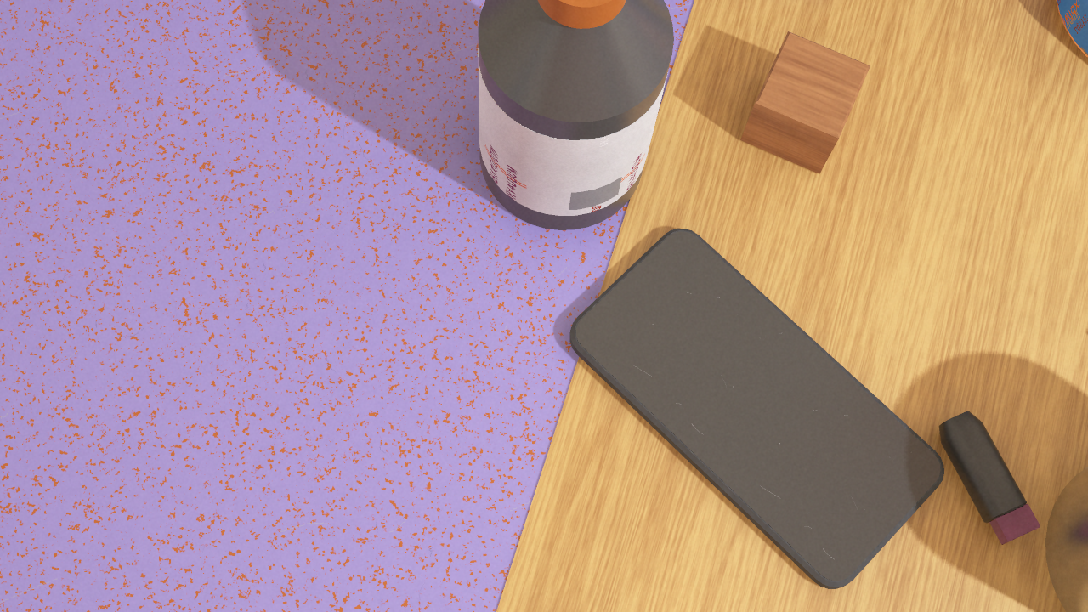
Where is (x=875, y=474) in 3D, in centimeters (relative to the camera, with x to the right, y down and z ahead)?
(12.4, 6.3, 52.1)

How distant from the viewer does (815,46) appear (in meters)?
0.549

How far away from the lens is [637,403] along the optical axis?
20.75 inches

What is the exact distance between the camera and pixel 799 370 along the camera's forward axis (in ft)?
1.749

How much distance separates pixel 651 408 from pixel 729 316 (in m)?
0.048

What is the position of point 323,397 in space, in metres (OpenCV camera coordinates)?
(-0.084, 0.035, 0.532)

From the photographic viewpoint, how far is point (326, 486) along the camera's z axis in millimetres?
521

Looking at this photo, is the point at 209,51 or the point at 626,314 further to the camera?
the point at 209,51

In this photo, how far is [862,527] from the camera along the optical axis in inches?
20.25

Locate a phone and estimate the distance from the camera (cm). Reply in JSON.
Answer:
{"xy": [757, 407], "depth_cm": 52.8}

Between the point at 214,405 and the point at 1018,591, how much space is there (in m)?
0.309

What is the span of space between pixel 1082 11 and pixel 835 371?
0.189 m

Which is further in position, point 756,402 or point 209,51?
point 209,51

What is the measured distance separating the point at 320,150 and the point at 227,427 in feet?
0.392

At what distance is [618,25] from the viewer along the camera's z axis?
453mm

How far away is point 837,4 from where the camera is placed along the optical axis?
596mm

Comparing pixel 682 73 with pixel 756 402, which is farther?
pixel 682 73

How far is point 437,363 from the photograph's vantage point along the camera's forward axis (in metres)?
0.538
